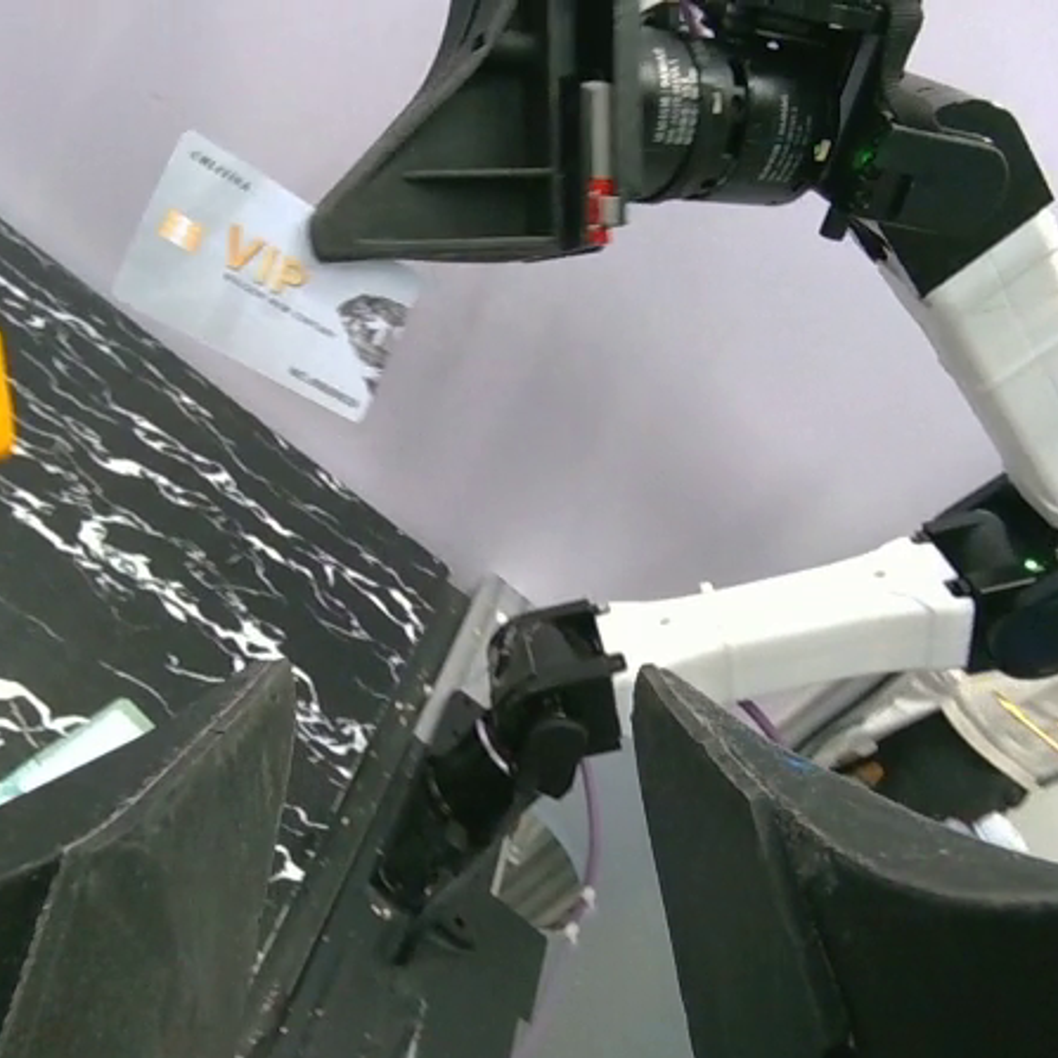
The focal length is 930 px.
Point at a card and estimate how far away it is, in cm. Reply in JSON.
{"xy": [266, 278], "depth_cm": 28.5}
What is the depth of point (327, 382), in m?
0.299
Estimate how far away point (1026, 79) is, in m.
0.597
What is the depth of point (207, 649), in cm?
54.5
